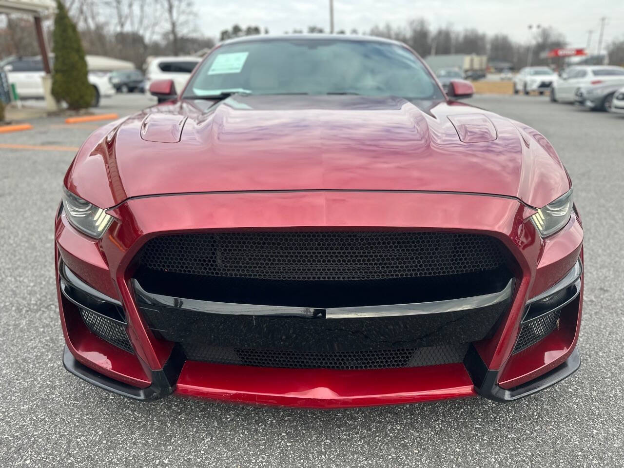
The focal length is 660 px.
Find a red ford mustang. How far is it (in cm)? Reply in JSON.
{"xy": [318, 237], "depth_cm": 220.8}
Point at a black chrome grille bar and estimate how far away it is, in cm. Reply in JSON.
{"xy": [325, 313], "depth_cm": 217.3}
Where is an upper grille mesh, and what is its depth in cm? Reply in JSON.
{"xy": [322, 254], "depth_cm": 222.1}
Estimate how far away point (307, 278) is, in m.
2.24
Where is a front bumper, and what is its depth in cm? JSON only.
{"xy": [318, 387], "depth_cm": 225.1}
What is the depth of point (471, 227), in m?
2.12
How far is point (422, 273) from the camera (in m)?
2.25
